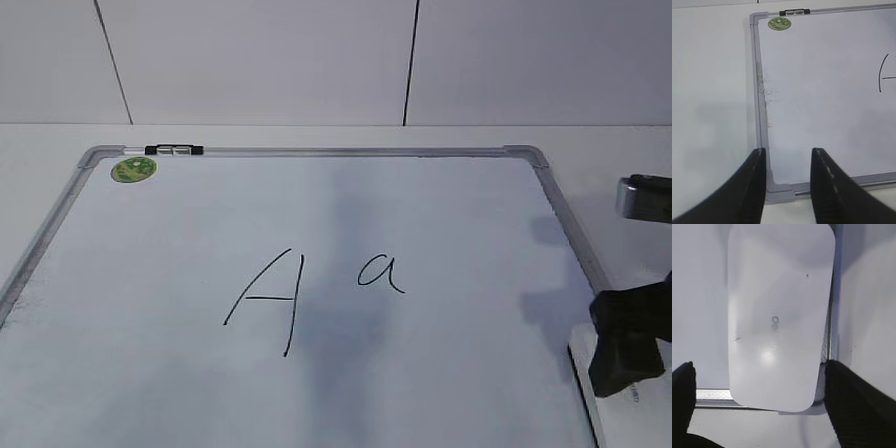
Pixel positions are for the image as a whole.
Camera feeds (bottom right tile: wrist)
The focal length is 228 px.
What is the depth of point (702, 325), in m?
0.190
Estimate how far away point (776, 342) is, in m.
0.146
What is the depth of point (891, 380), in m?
0.195
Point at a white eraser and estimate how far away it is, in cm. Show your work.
Location: (779, 312)
Endpoints: (728, 318), (826, 318)
Apparent size = 826 - 728 = 98 px
Real size: about 6.0 cm
Depth = focal length * real size / apparent size = 228 * 6.0 / 98 = 14.0 cm
